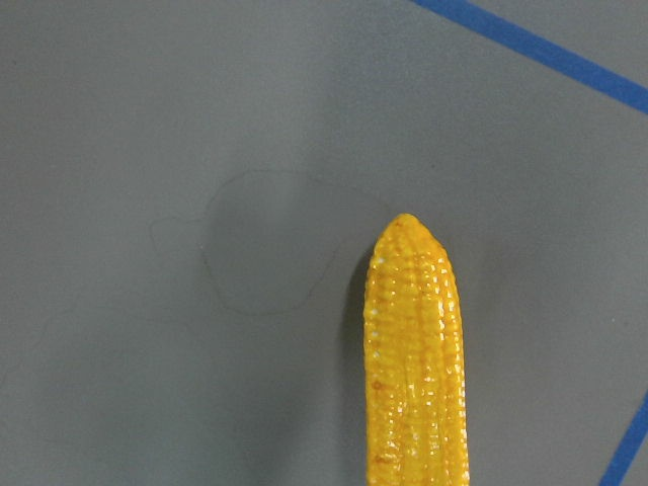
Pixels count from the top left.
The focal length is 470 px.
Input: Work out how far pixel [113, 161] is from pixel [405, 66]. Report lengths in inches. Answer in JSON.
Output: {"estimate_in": 5}
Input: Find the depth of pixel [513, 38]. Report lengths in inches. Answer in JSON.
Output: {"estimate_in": 8}
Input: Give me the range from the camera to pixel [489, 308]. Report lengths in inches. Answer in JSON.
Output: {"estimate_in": 9}
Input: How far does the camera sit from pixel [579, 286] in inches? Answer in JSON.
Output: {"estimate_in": 8}
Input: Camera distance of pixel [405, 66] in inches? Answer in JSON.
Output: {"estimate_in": 8}
